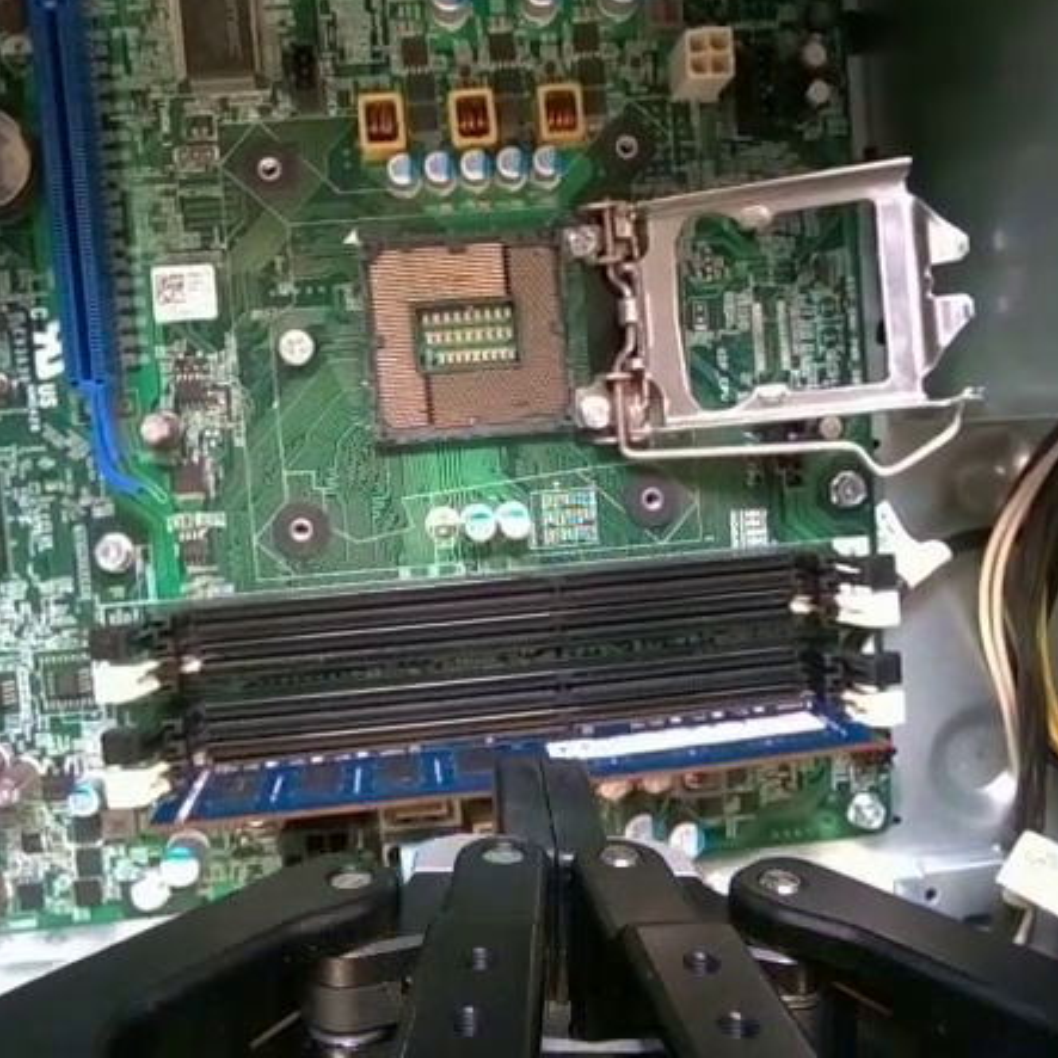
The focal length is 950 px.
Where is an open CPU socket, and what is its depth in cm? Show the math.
Position in the image: (452, 337)
Endpoints: (460, 240), (476, 438)
Size in the image = sqrt((476 - 460)^2 + (438 - 240)^2) = 199 px
True size: about 4.1 cm
Distance = focal length * true size / size in the image = 950 * 4.1 / 199 = 19.6 cm
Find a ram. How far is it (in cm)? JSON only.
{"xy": [330, 777], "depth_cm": 18.1}
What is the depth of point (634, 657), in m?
0.200
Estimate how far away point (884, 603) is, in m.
0.189
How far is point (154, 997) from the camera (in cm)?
8.5
